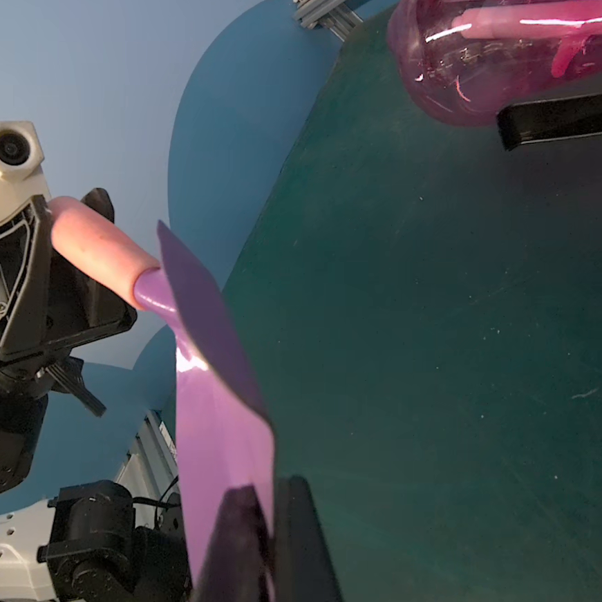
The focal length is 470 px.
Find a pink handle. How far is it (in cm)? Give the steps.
Location: (90, 239)
Endpoints: (84, 272), (115, 226)
Apparent size = sqrt((115 - 84)^2 + (272 - 226)^2) = 55 px
Actual size: about 2.8 cm
Distance from the camera = focal length * actual size / apparent size = 470 * 2.8 / 55 = 23.9 cm
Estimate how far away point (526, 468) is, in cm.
27.0
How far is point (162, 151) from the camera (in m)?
0.711
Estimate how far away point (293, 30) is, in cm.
76.9
